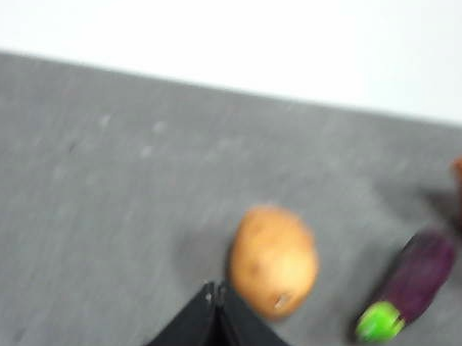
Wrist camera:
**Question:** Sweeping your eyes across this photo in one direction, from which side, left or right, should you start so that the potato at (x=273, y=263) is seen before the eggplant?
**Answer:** left

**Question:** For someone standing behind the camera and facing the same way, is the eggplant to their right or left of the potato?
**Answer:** right

